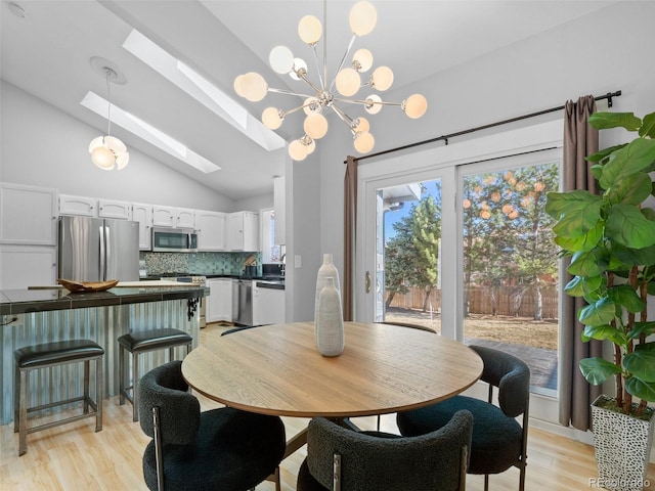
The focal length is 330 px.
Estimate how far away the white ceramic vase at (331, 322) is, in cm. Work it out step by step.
Opposite edges: (327, 278), (330, 357)
Real size ≈ 34.8 cm
Size in pixels = √((330 − 327)² + (357 − 278)²) = 79 px
Depth = focal length × real size / size in pixels = 330 × 34.8 / 79 = 145.4 cm
